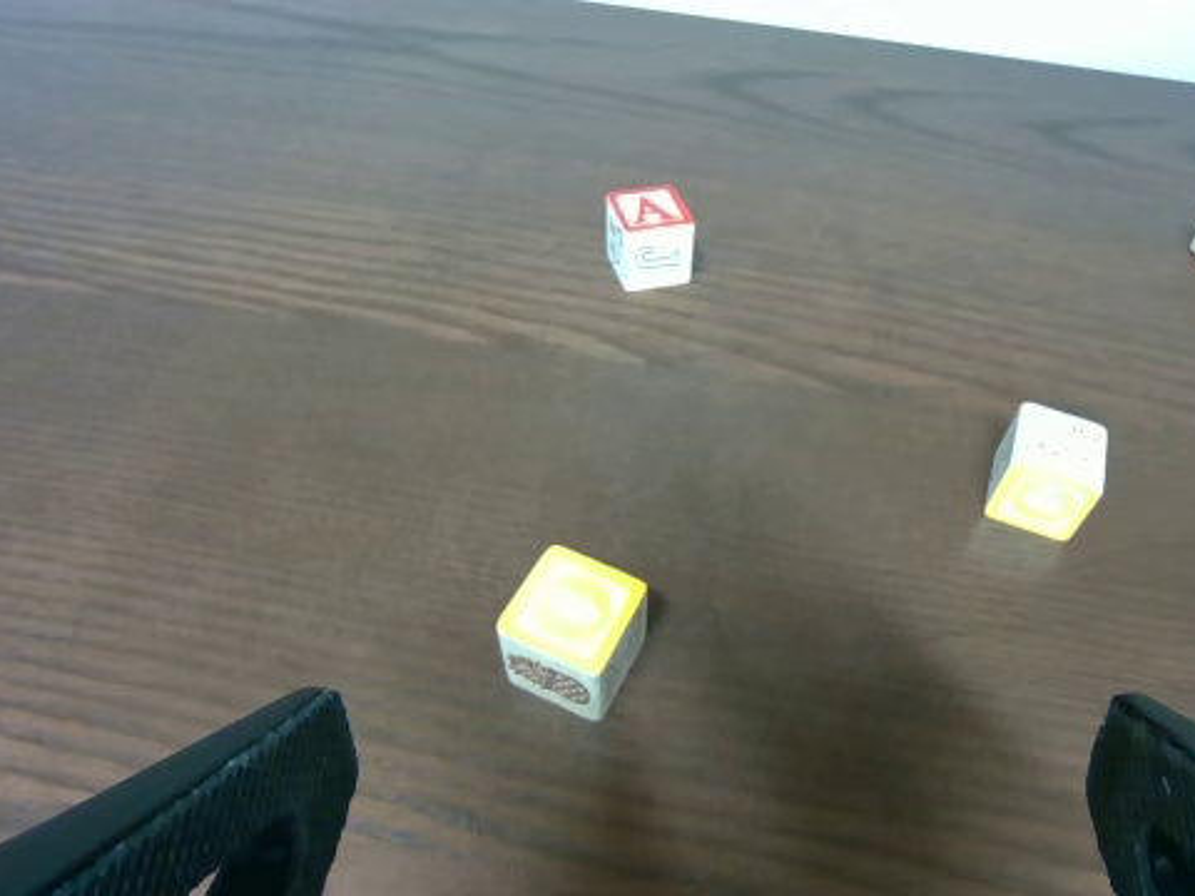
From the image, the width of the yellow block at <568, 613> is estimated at 1.2 inches.
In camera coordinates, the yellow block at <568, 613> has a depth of 8.2 inches.
